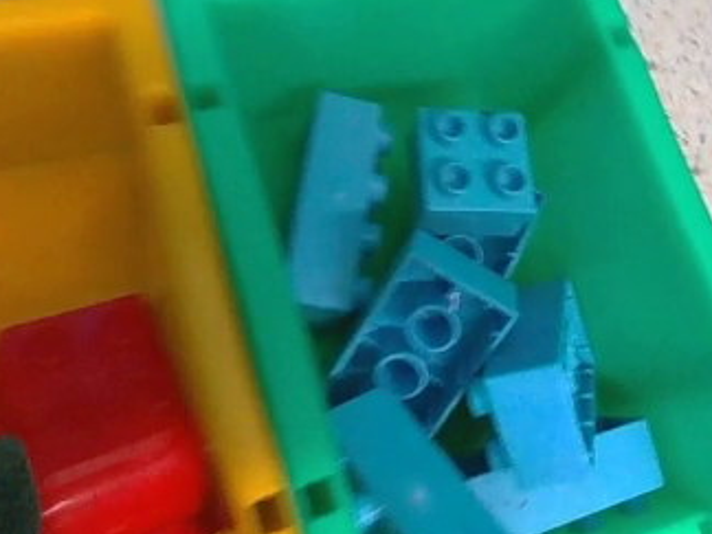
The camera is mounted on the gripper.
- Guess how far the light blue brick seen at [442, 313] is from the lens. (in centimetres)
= 21.7
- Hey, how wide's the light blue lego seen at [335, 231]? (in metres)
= 0.021
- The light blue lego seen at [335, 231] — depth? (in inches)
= 9.3
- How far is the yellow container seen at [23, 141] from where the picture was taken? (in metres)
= 0.236
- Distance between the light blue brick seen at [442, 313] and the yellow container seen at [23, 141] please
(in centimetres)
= 12.6
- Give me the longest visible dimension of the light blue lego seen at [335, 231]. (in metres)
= 0.065
